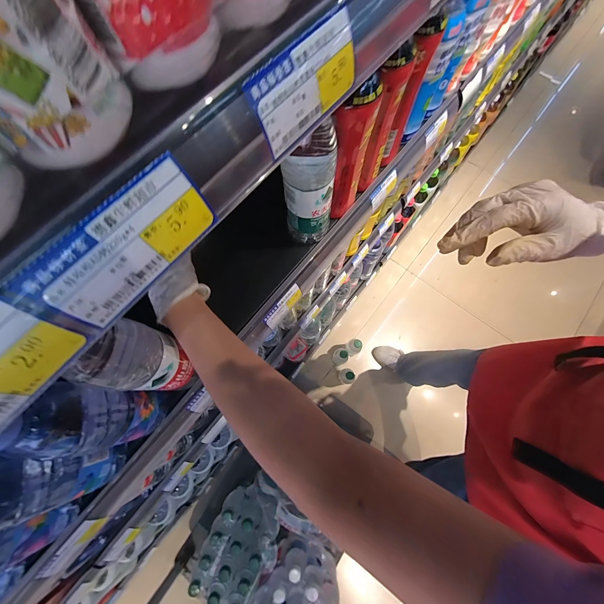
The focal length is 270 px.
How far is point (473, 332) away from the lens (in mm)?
1207

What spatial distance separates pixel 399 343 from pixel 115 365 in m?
1.20

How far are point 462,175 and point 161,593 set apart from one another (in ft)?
7.03

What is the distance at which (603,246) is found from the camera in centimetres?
25.6

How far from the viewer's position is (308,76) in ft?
0.47

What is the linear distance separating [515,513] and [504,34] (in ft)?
2.96

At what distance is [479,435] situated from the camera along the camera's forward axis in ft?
1.85

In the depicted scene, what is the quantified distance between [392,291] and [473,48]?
0.97m

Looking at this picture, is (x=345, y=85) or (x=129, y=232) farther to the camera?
(x=345, y=85)

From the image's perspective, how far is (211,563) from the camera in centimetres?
74.6

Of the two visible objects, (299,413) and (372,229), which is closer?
(299,413)

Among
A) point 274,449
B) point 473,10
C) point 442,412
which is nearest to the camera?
point 274,449

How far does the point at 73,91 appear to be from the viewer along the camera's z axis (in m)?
0.09

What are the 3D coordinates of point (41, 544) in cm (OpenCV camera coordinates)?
(-28.2, 26.3, 29.1)

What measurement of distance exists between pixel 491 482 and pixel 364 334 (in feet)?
2.52

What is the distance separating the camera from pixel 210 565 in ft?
2.44

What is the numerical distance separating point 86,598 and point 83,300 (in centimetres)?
103.5

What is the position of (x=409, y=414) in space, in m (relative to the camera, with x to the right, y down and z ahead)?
(0.454, 0.478, 1.137)

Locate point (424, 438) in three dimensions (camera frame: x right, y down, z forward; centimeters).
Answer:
(49.7, 55.2, 109.0)

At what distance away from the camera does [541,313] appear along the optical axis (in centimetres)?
111.1

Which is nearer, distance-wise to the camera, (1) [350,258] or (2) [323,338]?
(1) [350,258]

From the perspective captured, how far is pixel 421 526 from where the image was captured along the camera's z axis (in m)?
0.16

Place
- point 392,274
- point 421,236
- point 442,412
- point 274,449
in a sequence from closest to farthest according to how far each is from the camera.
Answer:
point 274,449 < point 442,412 < point 392,274 < point 421,236
